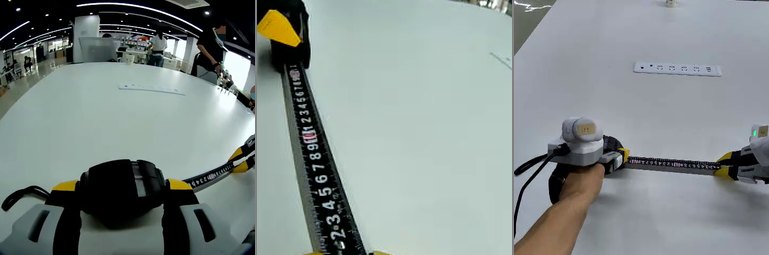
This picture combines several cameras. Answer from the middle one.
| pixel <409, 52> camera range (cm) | 32.0 |
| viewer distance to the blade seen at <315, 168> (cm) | 15.1 |
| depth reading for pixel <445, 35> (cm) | 39.6 |
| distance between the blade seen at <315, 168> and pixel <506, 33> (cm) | 58.2 |
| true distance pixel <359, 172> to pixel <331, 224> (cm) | 5.5 |
